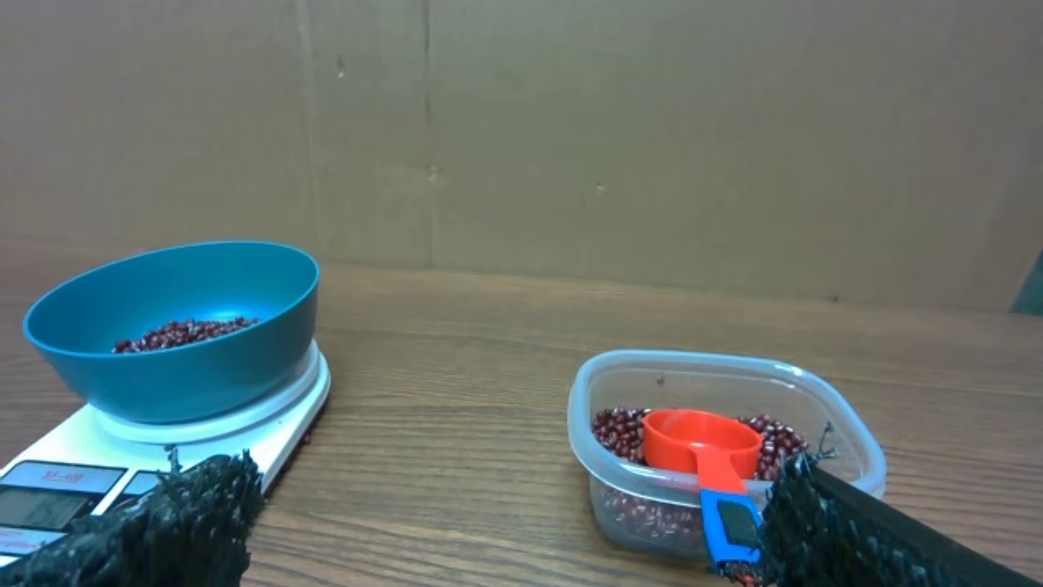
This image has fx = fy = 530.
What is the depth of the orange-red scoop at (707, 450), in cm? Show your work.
Real size ≈ 5.8 cm
Endpoints: (645, 435), (755, 463)
Size in the image = √((755 - 645)² + (463 - 435)²) = 114 px
Depth = focal length · real size / size in the image = 530 · 5.8 / 114 = 27.0 cm
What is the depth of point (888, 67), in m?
0.510
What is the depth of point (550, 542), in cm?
30.0
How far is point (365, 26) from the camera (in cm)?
55.3
